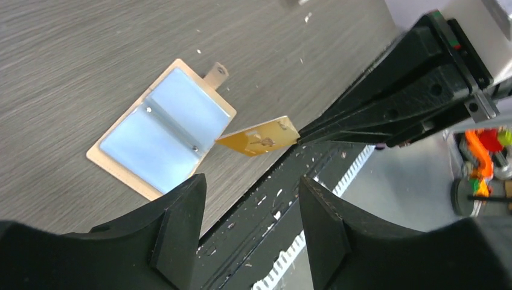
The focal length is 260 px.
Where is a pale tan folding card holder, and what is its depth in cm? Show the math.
Pixel: (148, 110)
Opposite edges: (121, 181), (227, 71)
Span in the image = √((227 − 121)² + (181 − 71)²) = 153 px
True span ≈ 19.2 cm
Depth = focal length × true span ÷ span in the image = 260 × 19.2 ÷ 153 = 32.6 cm
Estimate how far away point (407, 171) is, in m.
0.600
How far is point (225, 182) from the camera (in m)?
0.350
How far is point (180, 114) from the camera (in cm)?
31.4
